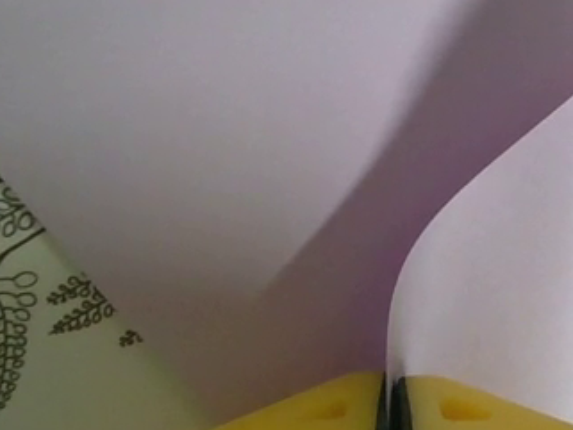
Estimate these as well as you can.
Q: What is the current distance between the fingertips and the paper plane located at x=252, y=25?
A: around 5.4 centimeters
